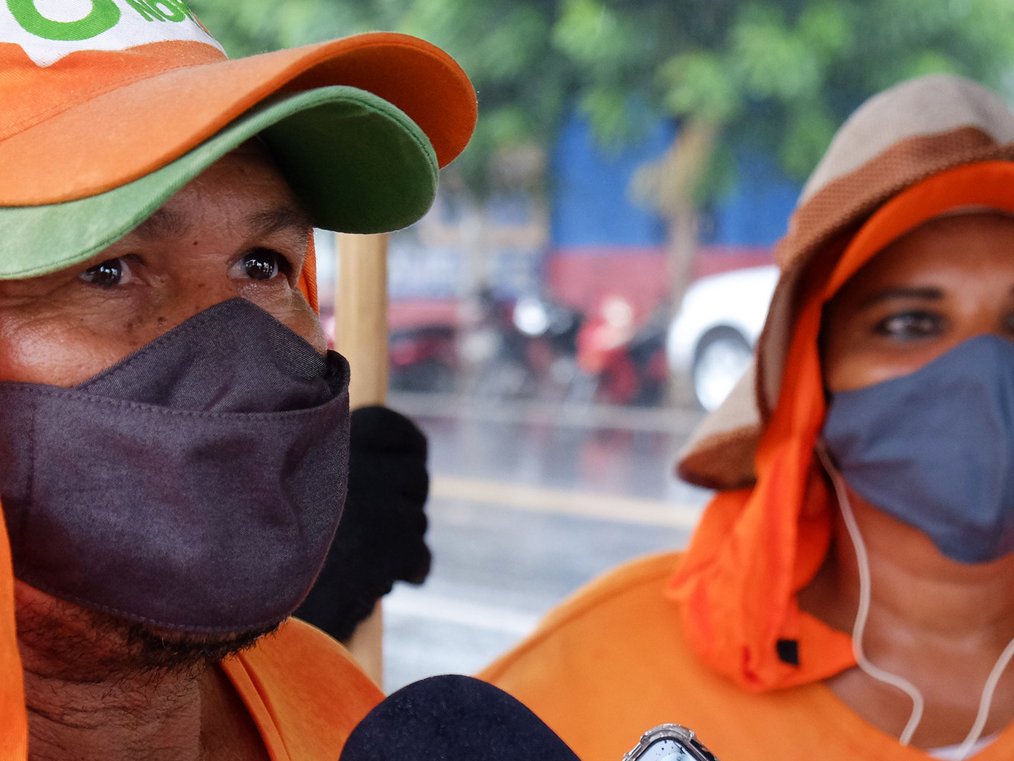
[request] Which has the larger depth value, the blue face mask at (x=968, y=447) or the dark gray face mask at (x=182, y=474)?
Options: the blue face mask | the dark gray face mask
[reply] the blue face mask
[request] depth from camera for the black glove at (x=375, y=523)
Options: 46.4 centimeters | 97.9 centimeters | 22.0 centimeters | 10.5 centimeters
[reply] 97.9 centimeters
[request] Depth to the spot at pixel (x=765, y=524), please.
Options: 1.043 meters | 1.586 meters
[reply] 1.043 meters
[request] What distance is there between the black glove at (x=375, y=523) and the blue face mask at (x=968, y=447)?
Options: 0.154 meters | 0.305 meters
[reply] 0.305 meters
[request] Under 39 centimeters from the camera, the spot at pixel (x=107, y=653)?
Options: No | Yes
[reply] No
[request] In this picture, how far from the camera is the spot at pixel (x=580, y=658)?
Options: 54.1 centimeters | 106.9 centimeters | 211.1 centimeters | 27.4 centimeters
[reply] 106.9 centimeters
